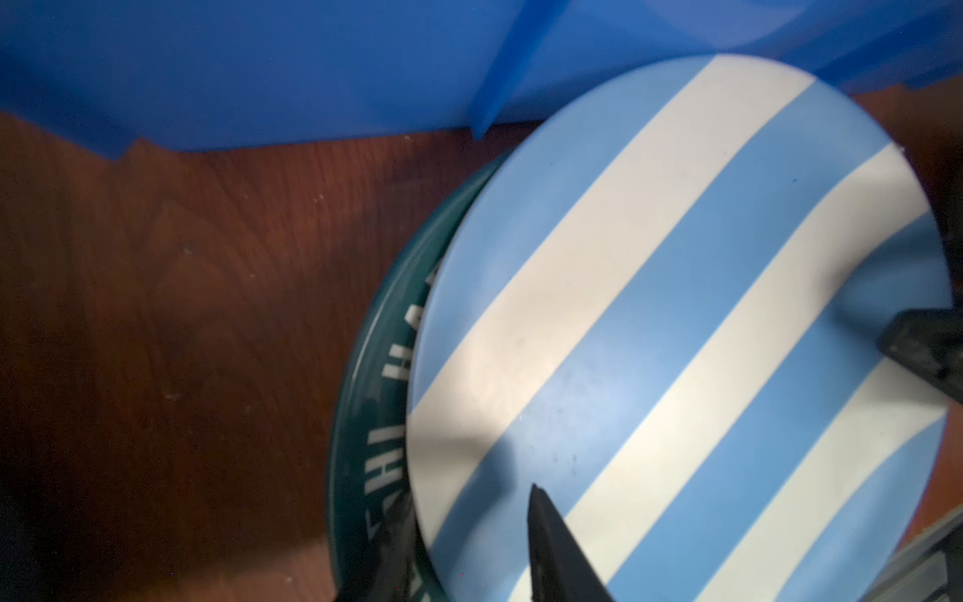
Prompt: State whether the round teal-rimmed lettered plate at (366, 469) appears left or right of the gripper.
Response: Aligning the TCP with the round teal-rimmed lettered plate at (366, 469) requires a shift to the left.

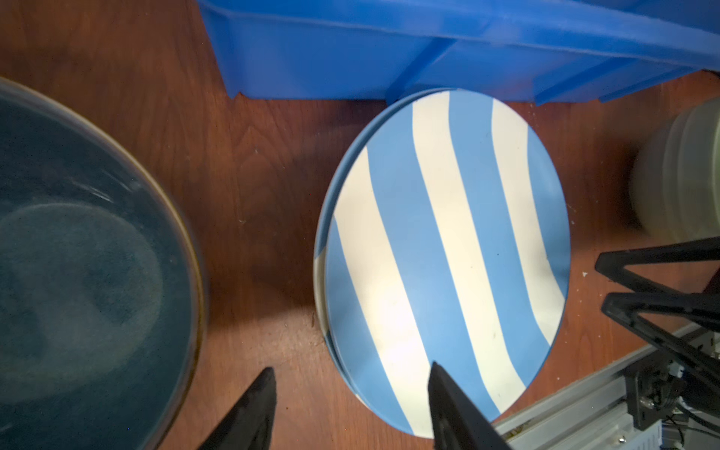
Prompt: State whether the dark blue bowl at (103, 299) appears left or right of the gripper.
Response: Aligning the TCP with the dark blue bowl at (103, 299) requires a shift to the left.

